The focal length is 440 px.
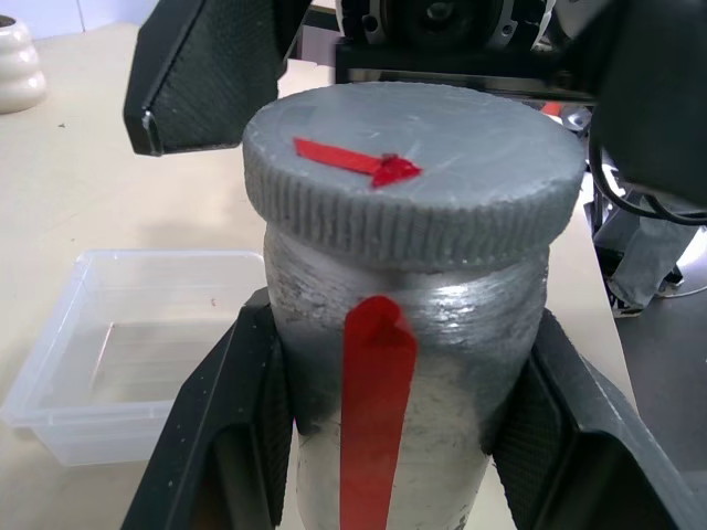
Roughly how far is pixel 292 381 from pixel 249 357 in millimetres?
10

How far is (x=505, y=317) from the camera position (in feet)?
0.194

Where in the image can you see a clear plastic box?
(134, 343)

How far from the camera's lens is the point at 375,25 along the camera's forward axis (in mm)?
106

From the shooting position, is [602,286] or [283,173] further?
[602,286]

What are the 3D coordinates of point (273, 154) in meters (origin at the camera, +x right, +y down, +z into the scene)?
(-0.010, -0.015, 0.057)

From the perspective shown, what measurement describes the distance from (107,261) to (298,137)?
208mm

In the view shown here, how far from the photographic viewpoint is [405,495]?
74 millimetres

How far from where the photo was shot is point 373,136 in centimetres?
6.2

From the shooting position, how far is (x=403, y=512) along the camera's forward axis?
7.7cm

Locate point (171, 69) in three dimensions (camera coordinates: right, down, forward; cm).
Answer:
(-2.6, -2.9, 6.3)

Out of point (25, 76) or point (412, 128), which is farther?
point (25, 76)

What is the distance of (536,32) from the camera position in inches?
4.16

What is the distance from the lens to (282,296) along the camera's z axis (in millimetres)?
65

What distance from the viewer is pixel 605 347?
292 mm

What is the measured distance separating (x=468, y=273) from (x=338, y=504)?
0.052 m

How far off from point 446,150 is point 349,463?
0.167 ft
